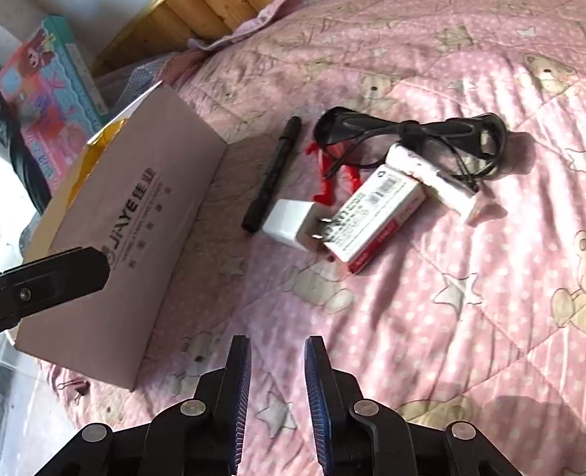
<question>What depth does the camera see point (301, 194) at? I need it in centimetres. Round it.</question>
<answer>27</answer>
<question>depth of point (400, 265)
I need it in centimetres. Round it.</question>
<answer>19</answer>
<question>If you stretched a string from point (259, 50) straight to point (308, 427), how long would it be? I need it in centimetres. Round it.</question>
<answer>56</answer>
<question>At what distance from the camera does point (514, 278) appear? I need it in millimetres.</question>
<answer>142</answer>
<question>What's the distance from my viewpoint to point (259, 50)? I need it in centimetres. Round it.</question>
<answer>51</answer>
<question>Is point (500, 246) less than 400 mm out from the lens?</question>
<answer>yep</answer>
